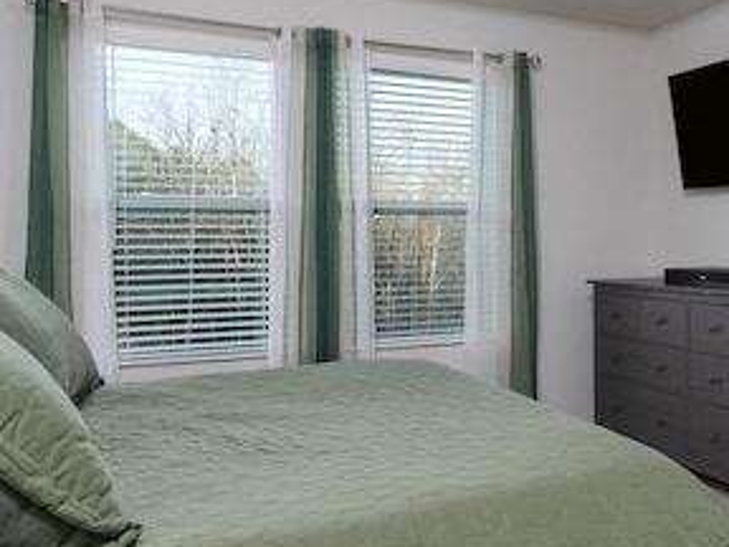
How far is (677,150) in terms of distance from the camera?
159 inches

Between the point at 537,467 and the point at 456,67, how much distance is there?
9.37 ft

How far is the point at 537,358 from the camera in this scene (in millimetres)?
4004

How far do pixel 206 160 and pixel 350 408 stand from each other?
186 centimetres

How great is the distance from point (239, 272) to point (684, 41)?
8.69 feet

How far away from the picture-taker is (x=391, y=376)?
96.7 inches

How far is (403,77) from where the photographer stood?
12.6ft

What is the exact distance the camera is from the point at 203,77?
3588 millimetres

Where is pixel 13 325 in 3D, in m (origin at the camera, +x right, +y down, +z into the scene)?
(-0.76, 0.11, 1.94)

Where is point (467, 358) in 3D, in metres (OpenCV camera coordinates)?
(0.54, 0.43, 3.91)

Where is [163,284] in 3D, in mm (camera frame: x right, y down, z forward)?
(-833, 43, 3608)

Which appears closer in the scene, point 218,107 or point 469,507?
point 469,507

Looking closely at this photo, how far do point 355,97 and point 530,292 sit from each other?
1.31 m

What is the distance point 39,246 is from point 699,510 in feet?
9.05

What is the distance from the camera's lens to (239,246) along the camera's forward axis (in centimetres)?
367

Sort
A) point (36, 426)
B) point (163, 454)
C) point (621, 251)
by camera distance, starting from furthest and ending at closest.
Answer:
1. point (621, 251)
2. point (163, 454)
3. point (36, 426)

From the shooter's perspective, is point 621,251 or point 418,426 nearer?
point 418,426

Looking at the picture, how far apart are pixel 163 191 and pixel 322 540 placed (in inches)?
103

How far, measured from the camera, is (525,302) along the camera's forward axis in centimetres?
392

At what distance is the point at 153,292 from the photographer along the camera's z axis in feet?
11.8

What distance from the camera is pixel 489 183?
3.92 m

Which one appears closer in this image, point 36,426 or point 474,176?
point 36,426

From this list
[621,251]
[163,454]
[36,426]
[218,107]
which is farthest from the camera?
[621,251]
